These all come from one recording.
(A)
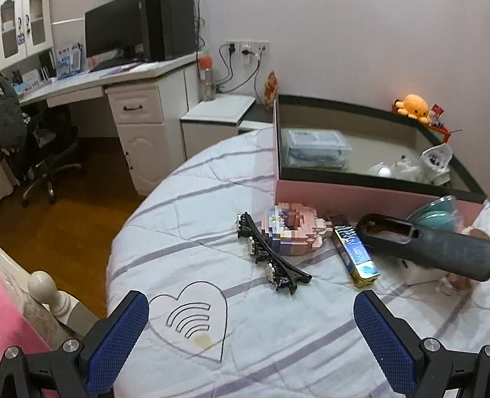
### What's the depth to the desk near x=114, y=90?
96.1 centimetres

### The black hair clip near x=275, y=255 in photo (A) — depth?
20.3 centimetres

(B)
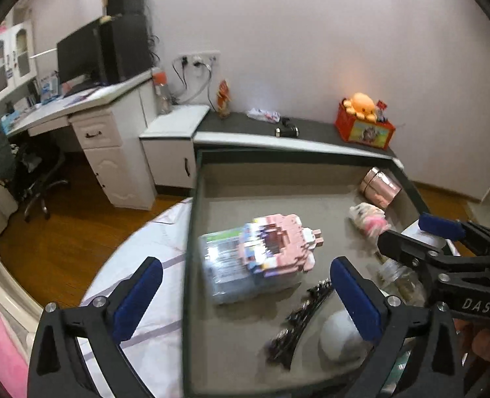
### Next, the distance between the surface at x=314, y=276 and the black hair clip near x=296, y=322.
5.5 centimetres

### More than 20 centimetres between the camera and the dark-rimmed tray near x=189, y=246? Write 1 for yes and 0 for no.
0

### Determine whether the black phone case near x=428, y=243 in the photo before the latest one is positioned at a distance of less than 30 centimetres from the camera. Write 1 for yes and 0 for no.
1

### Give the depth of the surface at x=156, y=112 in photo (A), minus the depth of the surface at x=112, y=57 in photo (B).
38.1 centimetres

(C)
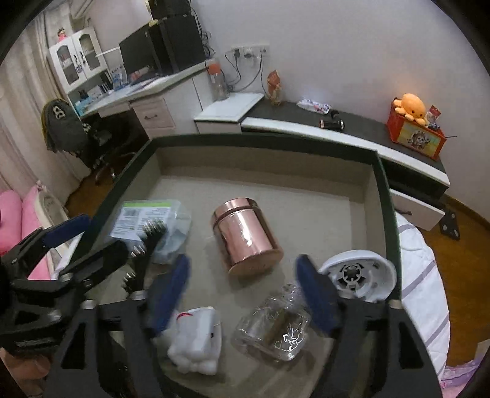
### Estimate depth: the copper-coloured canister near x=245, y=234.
13.2 centimetres

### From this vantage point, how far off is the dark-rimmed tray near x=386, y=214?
11.7 centimetres

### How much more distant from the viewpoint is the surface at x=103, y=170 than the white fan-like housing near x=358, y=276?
156.6 centimetres

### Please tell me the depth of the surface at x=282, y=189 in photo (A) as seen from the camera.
23.4 centimetres

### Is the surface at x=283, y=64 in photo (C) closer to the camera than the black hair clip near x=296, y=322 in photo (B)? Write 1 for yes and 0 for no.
0

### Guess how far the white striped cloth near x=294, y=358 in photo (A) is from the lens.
14.3 centimetres

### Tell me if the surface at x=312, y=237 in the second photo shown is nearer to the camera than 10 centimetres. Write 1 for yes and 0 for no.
0

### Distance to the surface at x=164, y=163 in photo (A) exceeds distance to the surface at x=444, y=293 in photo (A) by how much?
103.9 centimetres

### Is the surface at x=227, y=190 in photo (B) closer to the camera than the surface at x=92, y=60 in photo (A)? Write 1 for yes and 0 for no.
1

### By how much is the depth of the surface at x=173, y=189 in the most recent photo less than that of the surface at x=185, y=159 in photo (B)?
78.0 centimetres

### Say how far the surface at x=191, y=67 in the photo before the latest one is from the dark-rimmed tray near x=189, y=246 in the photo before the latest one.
119.7 centimetres

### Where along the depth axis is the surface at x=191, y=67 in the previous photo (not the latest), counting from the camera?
98.5 centimetres

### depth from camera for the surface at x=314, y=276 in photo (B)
18.3 centimetres

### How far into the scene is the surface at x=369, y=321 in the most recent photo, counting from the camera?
5.7 centimetres

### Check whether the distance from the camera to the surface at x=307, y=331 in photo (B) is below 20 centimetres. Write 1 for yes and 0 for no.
1

